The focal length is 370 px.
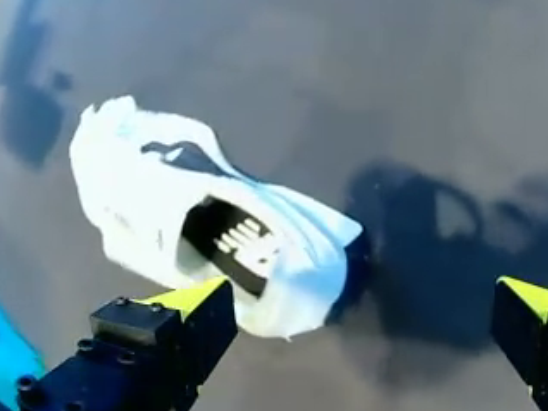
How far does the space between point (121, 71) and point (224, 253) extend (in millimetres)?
255

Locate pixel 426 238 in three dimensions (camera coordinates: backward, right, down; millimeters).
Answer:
(-247, 108, 26)

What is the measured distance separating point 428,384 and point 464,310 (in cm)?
6.7

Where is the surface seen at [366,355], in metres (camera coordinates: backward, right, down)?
(-0.260, 0.064, 0.118)

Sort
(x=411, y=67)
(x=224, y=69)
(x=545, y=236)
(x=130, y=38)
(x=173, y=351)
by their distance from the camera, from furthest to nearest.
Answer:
(x=130, y=38)
(x=224, y=69)
(x=411, y=67)
(x=545, y=236)
(x=173, y=351)

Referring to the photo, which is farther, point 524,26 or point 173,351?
point 524,26

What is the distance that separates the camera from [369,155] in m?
0.265

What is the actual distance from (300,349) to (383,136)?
182 millimetres

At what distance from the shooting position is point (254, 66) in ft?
1.009

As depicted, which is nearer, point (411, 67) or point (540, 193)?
point (540, 193)

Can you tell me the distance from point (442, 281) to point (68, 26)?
572mm

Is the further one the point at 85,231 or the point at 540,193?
the point at 85,231

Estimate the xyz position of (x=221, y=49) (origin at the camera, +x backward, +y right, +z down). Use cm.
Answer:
(-32.3, -5.6, -14.5)

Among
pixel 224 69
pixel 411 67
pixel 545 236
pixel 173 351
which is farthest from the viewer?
pixel 224 69

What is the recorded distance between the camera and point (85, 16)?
0.422 metres

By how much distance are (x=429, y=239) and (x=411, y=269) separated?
0.084 feet

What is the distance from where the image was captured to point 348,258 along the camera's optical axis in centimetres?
26.8

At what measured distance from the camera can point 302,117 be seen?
287 millimetres

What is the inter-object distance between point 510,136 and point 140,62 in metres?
0.370

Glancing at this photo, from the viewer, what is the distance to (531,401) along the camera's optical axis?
207 millimetres

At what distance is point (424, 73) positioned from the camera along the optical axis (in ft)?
0.824

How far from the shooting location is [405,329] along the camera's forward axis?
0.818ft

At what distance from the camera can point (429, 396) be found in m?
0.239
